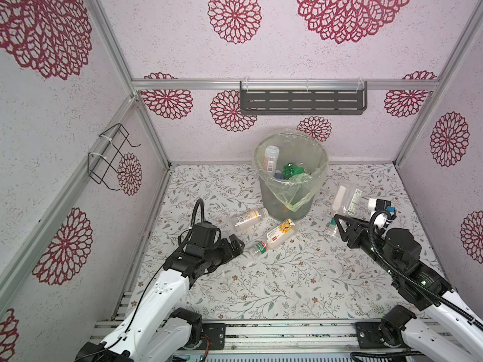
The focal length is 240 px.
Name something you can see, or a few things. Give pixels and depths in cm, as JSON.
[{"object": "green soda bottle yellow cap", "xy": [289, 169], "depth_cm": 88.9}, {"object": "white bottle red cap", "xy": [271, 156], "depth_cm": 91.7}, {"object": "grey mesh waste bin", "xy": [291, 166], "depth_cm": 89.7}, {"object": "translucent green bin liner", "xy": [292, 164], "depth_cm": 90.0}, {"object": "aluminium base rail", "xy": [217, 337], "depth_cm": 74.5}]
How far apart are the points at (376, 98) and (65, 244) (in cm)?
118.3
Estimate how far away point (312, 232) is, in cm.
98.6
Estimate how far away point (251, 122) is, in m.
1.106
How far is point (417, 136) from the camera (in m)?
1.127
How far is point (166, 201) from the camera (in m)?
1.087
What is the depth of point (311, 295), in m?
0.832
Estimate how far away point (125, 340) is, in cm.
42.0
